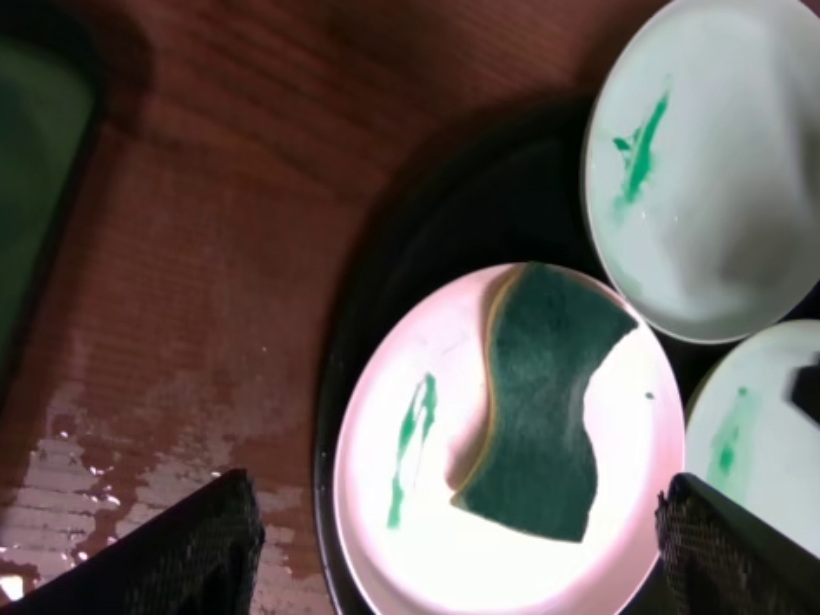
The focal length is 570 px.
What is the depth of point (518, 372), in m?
0.25
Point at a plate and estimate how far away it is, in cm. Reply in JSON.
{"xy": [725, 139], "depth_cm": 31.1}
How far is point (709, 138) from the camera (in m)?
0.31
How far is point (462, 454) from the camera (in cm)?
26.5
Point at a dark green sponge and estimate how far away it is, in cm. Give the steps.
Location: (558, 325)
Endpoints: (511, 527), (573, 276)
Span in the image = sqrt((573 - 511)^2 + (527 - 276)^2) = 259 px
True span: about 11.3 cm
Depth = focal length * true span / span in the image = 570 * 11.3 / 259 = 24.9 cm
